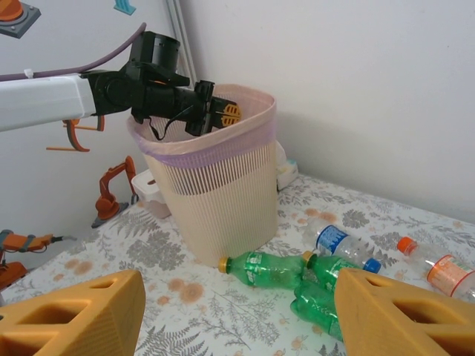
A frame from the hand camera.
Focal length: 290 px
Seen from the camera, which is farther off, the orange cap at x=406, y=241 or the small white box at x=145, y=187?
1. the small white box
2. the orange cap
-> 1.
In this image, is the green bottle at x=263, y=270 narrower than 10 cm?
1. Yes
2. No
-> 1.
